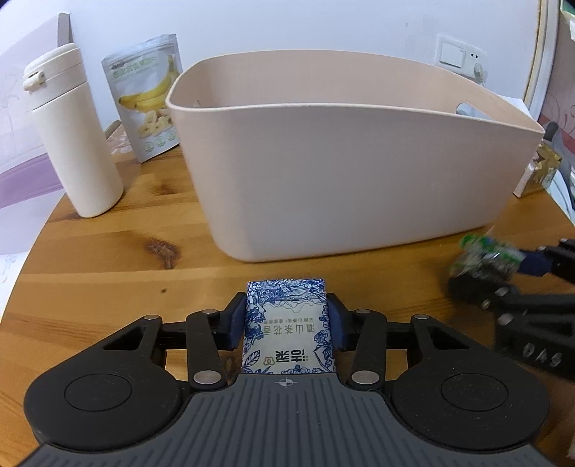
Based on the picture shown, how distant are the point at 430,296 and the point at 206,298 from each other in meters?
0.16

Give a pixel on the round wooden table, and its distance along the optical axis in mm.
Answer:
[100, 266], 192 mm

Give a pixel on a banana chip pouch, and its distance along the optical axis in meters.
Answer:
(147, 111), 0.275 meters

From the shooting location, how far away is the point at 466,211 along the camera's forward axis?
175 millimetres

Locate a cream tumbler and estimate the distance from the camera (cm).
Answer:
[73, 136], 17.1 cm

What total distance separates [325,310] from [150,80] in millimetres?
323

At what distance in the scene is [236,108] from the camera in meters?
0.10

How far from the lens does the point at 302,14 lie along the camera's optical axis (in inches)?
14.74

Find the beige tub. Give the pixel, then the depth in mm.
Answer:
(344, 179), 132 mm

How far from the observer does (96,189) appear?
0.22m

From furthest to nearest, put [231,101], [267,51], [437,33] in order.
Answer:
1. [437,33]
2. [231,101]
3. [267,51]

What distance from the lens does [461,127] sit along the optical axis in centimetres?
11.0

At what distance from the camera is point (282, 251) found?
7.00 inches

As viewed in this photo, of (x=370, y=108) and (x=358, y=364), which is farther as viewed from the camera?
(x=370, y=108)

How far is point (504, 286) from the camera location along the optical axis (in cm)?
11.2

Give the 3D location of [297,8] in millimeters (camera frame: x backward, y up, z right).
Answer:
(-364, 424, 19)

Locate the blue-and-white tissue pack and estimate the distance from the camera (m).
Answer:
(287, 323), 0.130 m

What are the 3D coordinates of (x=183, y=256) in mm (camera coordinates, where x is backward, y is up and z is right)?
(-200, -16, -81)

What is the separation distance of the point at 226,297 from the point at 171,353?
54 millimetres

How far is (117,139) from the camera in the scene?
0.38m

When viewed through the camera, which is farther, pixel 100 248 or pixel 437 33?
pixel 437 33

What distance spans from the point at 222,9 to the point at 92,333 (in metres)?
0.53
